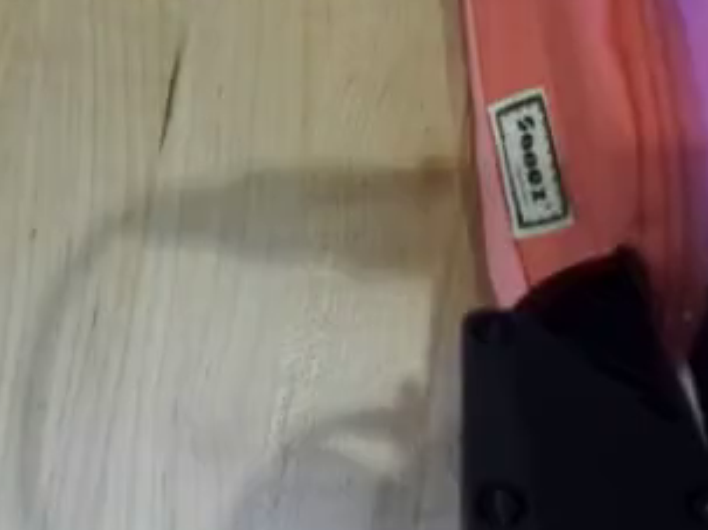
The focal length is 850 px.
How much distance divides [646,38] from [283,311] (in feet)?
0.44

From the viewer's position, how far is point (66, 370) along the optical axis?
26.7 cm

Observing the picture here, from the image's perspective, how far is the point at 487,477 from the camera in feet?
0.37

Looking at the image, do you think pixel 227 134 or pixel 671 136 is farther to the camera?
pixel 227 134

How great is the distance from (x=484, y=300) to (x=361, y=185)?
52 millimetres

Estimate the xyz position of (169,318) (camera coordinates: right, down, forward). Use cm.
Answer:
(-5.4, 1.6, 26.5)

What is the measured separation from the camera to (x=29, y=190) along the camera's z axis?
27.1cm

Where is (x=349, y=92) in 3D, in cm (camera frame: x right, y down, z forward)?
(-0.1, -5.4, 26.4)

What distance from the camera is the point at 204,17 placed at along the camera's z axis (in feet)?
0.88

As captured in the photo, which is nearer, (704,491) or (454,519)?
(704,491)

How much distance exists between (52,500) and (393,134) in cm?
14.7

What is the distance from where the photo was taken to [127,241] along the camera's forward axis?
0.27 m

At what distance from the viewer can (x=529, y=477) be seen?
11.1 cm

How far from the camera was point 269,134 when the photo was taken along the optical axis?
0.27 m

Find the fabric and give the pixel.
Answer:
(690, 304)

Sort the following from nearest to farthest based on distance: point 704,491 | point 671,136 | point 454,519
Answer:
point 704,491 < point 671,136 < point 454,519

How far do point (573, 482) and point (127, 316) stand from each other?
0.18 m

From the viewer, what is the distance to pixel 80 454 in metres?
0.27
